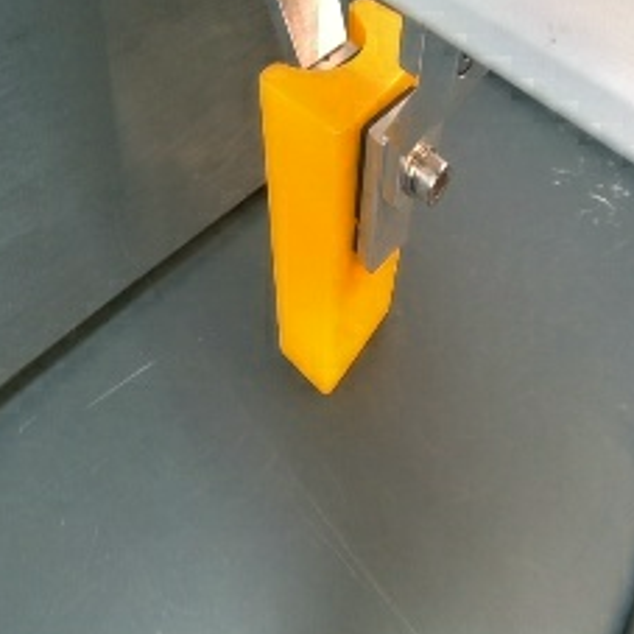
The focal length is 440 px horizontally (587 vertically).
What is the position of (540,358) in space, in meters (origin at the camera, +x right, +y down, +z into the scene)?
(0.101, 0.014, 0.196)

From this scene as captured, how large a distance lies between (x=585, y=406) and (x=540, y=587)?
0.213 ft

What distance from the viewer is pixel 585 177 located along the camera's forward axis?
253mm

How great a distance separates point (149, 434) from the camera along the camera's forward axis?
0.584ft

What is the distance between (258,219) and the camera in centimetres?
23.4

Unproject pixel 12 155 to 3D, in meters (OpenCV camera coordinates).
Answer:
(-0.123, -0.049, 0.176)

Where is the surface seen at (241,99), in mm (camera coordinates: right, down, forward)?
(-39, -85, 225)

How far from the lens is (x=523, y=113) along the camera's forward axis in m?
0.281

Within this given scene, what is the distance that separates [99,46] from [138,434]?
0.419 ft

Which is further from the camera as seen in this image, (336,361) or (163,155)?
(163,155)

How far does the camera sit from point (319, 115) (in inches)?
4.48

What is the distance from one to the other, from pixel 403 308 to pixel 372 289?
40 millimetres

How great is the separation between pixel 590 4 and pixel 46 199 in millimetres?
196

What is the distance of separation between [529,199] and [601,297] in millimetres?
57

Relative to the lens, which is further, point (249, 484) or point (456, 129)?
point (456, 129)

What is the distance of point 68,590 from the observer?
15.2cm

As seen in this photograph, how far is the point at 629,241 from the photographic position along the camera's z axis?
9.04 inches

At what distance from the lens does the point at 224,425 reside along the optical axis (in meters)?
0.180

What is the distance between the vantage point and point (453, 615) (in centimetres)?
14.9

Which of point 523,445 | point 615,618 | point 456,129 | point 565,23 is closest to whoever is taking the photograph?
point 565,23

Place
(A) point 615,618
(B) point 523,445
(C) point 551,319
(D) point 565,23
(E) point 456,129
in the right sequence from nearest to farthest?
(D) point 565,23, (A) point 615,618, (B) point 523,445, (C) point 551,319, (E) point 456,129

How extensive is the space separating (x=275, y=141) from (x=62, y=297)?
0.389ft

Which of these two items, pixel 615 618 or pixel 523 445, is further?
pixel 523 445
